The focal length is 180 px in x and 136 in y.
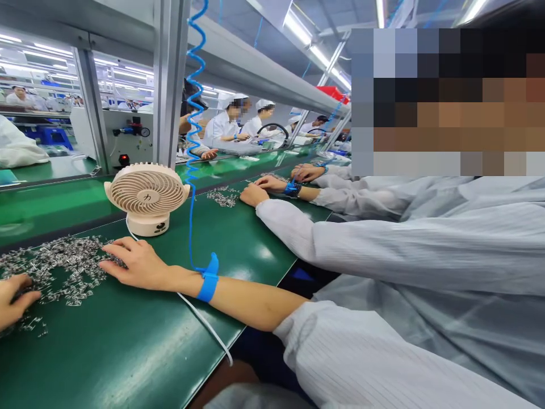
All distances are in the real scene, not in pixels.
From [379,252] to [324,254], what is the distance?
7.1 centimetres

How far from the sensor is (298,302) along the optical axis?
0.910ft

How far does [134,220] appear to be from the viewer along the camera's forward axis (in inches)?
11.63

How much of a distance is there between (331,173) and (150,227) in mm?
942

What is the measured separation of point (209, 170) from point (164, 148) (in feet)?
2.39

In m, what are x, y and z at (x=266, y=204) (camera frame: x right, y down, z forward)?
(-0.017, 0.000, 0.536)

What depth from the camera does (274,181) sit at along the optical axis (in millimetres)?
729

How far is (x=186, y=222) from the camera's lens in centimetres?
41.7

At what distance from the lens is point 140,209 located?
0.27 meters

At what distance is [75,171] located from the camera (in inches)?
22.57

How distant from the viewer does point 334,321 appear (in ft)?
0.68

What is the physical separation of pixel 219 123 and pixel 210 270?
6.446 ft

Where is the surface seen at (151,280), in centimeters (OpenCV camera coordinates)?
(-15.4, 14.1, 20.6)

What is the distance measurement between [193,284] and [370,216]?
74.5 cm

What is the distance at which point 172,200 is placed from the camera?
294mm

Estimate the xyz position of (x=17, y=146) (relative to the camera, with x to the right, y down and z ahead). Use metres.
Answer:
(-0.940, -0.318, 0.377)

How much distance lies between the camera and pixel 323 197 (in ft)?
2.53
